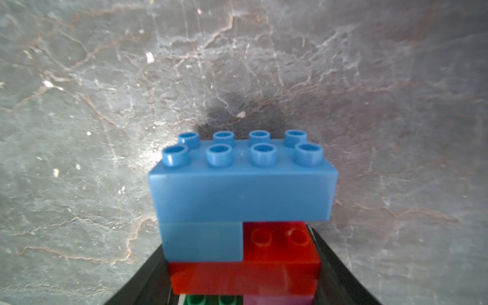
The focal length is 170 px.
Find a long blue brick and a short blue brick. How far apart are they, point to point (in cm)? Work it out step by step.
Long blue brick: pixel (183, 183), depth ~ 5.7 cm
Short blue brick: pixel (194, 242), depth ~ 6.6 cm
Offset across the image ~ 2.3 cm
Depth offset = 6.6 - 5.7 = 0.9 cm
Straight-line distance = sqrt(offset across the image**2 + depth offset**2) = sqrt(2.3**2 + 0.9**2) = 2.5 cm
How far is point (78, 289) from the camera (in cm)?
15.0
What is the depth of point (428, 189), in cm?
8.8
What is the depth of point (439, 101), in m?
0.08
